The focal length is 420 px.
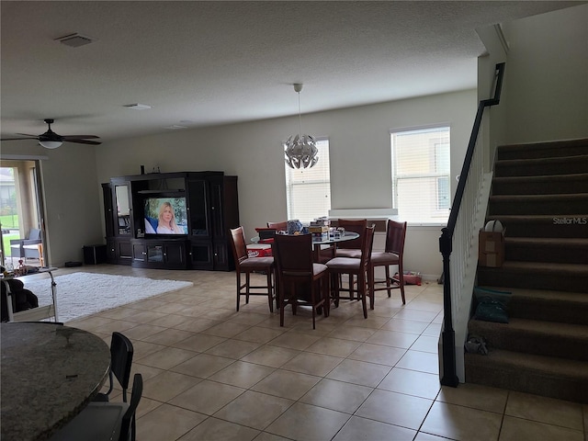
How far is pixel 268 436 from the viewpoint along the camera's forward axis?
237 centimetres

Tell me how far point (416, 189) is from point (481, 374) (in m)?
3.67

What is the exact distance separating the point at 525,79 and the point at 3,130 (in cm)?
801

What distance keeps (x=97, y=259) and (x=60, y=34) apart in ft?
22.4

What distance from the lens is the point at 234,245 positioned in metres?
4.82

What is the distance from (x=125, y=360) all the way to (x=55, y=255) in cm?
826

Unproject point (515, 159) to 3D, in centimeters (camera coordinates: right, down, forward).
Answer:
(236, -65, 443)

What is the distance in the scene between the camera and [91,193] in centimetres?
945

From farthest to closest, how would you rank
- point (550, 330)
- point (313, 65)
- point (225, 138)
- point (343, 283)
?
point (225, 138) > point (343, 283) > point (313, 65) > point (550, 330)

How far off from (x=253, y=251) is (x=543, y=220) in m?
4.30

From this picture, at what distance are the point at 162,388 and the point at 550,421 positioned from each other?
2.51m

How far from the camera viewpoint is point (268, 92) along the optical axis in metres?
5.20

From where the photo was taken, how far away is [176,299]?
18.3 feet

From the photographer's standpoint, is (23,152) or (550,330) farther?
(23,152)

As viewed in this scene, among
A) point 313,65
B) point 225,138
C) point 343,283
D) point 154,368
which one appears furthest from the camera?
point 225,138

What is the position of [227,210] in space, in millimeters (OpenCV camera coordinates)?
(-1202, -174, 7512)

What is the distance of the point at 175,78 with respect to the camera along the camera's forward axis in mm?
4383

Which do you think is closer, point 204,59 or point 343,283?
point 204,59

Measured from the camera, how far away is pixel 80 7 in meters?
2.61

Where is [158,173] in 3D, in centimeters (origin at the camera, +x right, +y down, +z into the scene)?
(-267, -93, 821)

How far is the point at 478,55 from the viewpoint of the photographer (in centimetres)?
409

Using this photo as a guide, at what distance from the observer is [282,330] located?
4156 mm

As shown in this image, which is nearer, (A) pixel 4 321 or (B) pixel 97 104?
(A) pixel 4 321
